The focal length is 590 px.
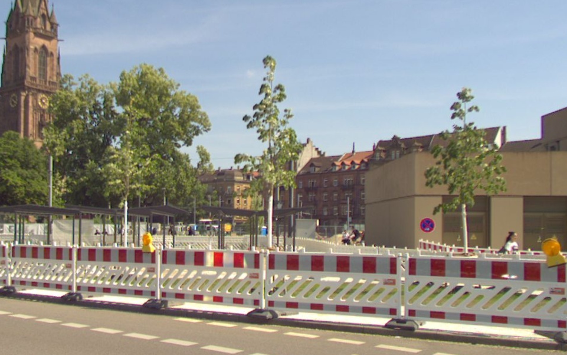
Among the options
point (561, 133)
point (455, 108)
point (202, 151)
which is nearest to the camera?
point (455, 108)

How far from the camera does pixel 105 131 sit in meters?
66.8

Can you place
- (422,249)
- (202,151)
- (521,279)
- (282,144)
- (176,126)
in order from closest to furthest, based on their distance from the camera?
(521,279), (282,144), (422,249), (176,126), (202,151)

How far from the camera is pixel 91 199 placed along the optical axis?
68232 millimetres

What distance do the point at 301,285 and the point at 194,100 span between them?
53.5 meters

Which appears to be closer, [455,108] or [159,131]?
[455,108]

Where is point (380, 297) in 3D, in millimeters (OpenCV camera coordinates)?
(2563, 3228, 16891)

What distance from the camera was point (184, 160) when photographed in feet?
235

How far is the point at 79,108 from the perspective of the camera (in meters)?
67.4

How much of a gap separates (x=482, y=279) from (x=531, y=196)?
1745 centimetres

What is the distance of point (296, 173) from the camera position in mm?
15324

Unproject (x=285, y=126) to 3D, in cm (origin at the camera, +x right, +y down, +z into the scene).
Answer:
(-2, -123, 1509)

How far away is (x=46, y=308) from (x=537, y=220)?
66.6 ft

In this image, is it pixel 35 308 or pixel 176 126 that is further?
pixel 176 126

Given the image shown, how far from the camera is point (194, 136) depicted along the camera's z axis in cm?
6931

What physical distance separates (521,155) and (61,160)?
178 ft

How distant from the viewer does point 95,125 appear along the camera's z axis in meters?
75.7

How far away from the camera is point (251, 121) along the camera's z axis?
1514 cm

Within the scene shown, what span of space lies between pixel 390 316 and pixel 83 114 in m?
66.6

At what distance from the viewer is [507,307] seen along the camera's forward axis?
14371 millimetres

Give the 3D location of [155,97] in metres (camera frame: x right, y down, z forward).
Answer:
(-14.95, -9.17, 67.63)

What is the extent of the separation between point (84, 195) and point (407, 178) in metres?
52.0

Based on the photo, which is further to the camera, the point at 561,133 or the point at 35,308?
the point at 561,133
